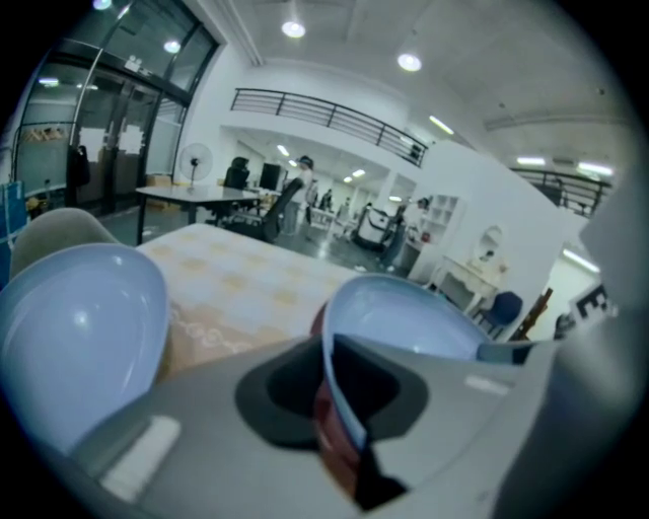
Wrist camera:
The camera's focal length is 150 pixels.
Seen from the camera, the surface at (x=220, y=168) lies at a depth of 149.1 inches.
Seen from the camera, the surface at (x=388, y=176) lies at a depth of 152.0 inches.
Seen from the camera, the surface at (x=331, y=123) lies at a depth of 131.2 inches.
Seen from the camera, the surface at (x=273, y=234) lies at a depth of 47.6 inches.
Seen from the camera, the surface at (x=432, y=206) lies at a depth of 116.8 inches.
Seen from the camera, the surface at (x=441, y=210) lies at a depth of 105.8 inches.
